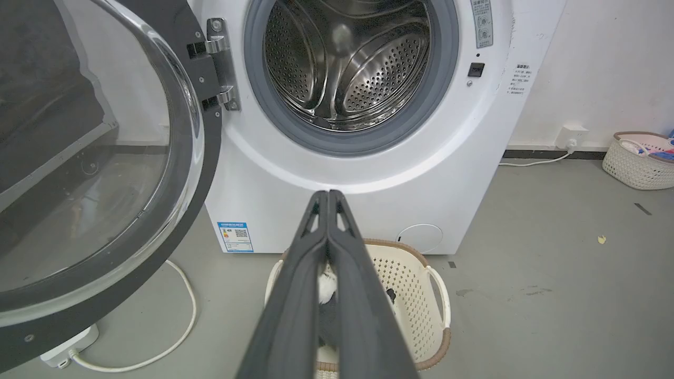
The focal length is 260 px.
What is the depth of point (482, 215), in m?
0.836
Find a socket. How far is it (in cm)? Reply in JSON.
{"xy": [572, 132], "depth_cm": 100.9}
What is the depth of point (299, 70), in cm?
74.1
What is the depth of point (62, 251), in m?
0.266
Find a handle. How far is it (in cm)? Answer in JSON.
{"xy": [432, 270], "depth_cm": 47.4}
